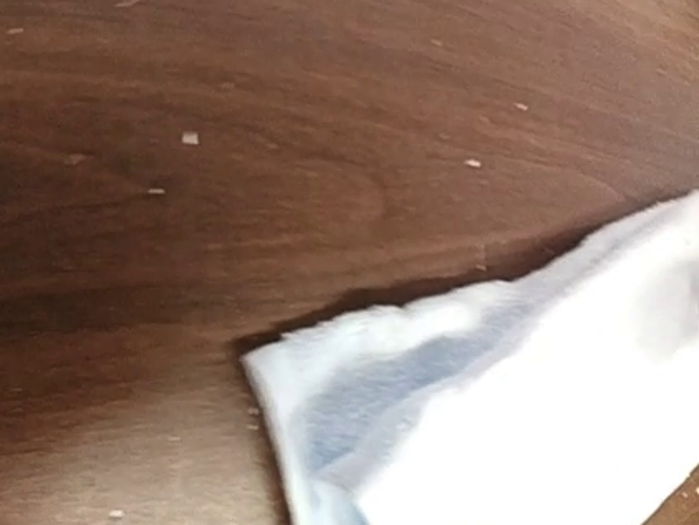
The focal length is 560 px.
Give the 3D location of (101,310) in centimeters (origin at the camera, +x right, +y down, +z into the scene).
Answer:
(-7.7, 1.5, 16.0)

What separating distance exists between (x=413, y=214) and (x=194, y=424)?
114 mm

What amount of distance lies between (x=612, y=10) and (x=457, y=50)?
0.15 m

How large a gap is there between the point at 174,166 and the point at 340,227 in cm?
6.4

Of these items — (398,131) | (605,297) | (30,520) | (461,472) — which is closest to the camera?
(30,520)

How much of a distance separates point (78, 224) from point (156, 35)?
0.07 m

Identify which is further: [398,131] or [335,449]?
[398,131]

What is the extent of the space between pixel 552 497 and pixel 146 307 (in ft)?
0.63

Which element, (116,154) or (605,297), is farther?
(605,297)

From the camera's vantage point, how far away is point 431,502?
187mm

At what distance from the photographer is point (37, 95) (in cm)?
15.3

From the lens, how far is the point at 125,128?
167mm

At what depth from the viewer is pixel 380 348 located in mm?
194

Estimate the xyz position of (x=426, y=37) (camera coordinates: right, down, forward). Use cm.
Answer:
(3.4, -9.8, 22.9)

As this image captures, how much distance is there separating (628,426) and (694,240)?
0.12 metres

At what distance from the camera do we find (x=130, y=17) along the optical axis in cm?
16.8

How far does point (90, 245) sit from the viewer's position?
16.0 centimetres

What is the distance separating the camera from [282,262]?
19.1 centimetres

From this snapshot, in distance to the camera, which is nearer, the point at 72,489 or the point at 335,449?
the point at 72,489

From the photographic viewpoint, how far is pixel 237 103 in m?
0.19

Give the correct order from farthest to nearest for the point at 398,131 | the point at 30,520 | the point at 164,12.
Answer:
1. the point at 398,131
2. the point at 164,12
3. the point at 30,520

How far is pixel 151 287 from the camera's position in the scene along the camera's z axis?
16.9 cm

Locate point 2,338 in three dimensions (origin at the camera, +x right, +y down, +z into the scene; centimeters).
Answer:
(-10.4, 2.3, 14.4)
